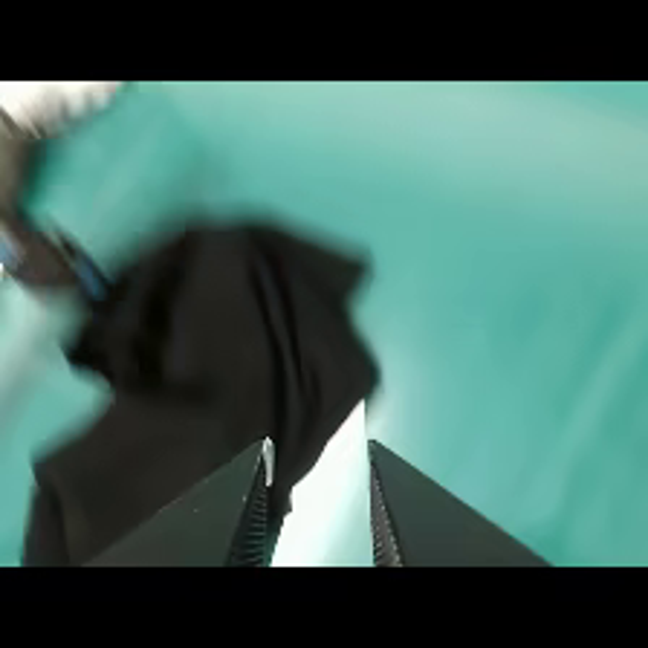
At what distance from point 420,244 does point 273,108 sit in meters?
0.211

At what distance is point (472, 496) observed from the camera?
495 mm

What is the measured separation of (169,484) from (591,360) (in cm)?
34.3

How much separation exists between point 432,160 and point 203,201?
0.706 feet

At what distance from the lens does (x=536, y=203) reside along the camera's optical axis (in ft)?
1.728

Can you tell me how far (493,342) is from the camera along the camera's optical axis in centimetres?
51.2

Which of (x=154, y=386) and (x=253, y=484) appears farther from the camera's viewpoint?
(x=154, y=386)

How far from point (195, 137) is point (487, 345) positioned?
355 mm

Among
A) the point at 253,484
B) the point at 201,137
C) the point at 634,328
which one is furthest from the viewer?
the point at 201,137

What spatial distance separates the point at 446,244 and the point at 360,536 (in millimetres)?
245

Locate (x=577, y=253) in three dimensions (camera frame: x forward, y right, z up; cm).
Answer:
(50.6, 22.5, 8.1)

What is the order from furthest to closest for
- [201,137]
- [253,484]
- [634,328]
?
[201,137] > [634,328] > [253,484]

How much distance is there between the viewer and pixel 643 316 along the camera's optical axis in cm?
47.9

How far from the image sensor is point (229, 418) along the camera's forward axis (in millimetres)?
556

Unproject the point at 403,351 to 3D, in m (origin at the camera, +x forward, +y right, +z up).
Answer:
(0.536, 0.099, 0.007)

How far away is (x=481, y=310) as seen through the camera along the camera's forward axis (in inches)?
20.48

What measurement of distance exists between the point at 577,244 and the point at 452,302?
101mm

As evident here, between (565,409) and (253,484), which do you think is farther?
(565,409)

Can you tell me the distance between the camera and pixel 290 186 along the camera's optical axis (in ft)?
1.993

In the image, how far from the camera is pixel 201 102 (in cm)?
67.1

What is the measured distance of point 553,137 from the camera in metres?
0.538

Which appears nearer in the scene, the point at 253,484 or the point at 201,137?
the point at 253,484

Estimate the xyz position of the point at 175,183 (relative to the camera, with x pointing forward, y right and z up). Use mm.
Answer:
(653, -105, 174)
